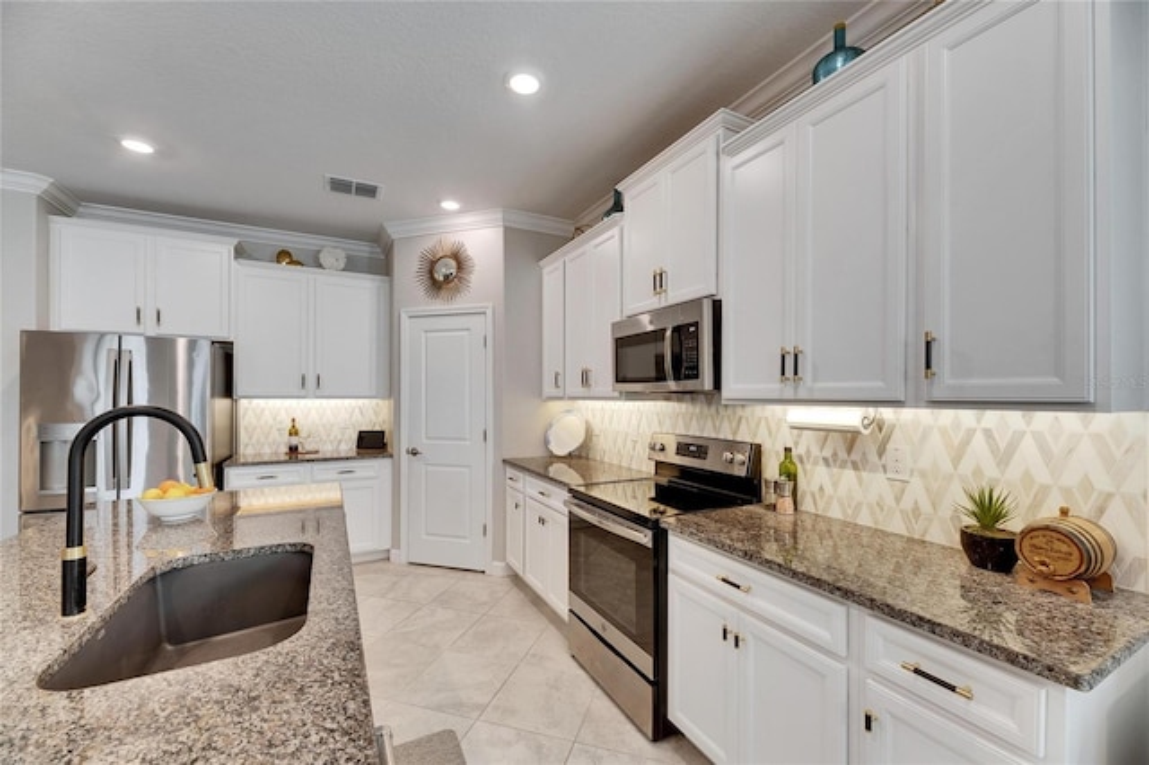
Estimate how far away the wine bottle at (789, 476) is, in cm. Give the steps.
Edges: (786, 446), (796, 507)
True size ≈ 25.6 cm
Size in the image = √((796 − 786)² + (507 − 446)²) = 62 px
Focal length ≈ 500 px
Depth = focal length × true size ÷ size in the image = 500 × 25.6 ÷ 62 = 206.5 cm
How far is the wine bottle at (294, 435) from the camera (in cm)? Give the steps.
Edges: (293, 416), (293, 453)
True size ≈ 30.9 cm
Size in the image = 453 − 416 = 37 px
Depth = focal length × true size ÷ size in the image = 500 × 30.9 ÷ 37 = 417.6 cm
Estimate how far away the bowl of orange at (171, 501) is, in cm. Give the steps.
Edges: (140, 494), (206, 510)
True size ≈ 21.8 cm
Size in the image = √((206 − 140)² + (510 − 494)²) = 68 px
Depth = focal length × true size ÷ size in the image = 500 × 21.8 ÷ 68 = 160.3 cm
